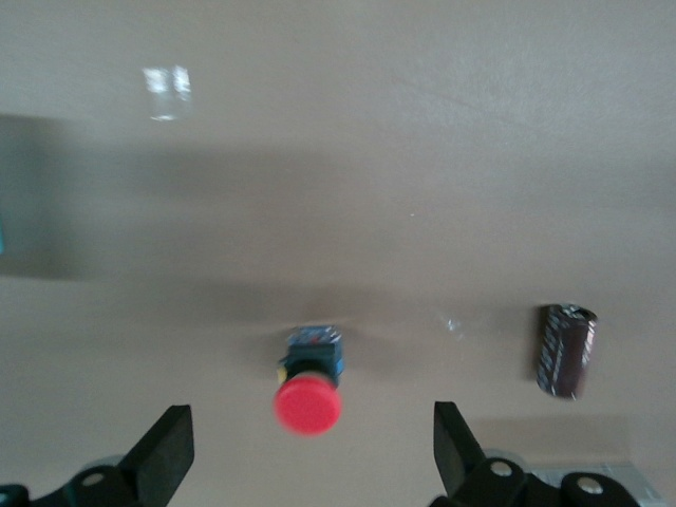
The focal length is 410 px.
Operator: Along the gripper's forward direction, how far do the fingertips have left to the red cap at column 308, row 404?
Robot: Looks like 6.7 centimetres.
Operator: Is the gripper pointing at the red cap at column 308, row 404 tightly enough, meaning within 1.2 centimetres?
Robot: No
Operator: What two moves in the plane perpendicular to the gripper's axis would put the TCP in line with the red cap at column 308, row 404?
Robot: It's 0.8 centimetres to the left and 2.7 centimetres down in the gripper's frame.
